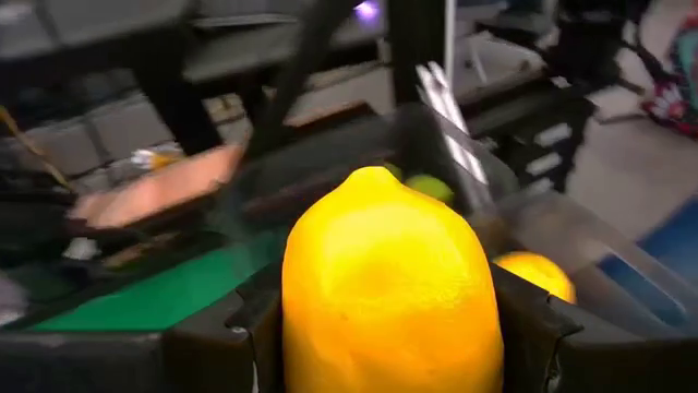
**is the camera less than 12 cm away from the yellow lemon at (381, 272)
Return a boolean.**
true

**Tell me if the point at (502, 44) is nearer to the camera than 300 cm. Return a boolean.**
true

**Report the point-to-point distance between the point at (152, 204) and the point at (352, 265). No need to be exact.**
about 40 cm

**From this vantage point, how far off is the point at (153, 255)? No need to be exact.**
about 33 cm

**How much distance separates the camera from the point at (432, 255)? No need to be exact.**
about 8 cm

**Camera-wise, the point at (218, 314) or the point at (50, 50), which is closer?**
the point at (218, 314)

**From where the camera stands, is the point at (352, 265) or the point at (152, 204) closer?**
the point at (352, 265)

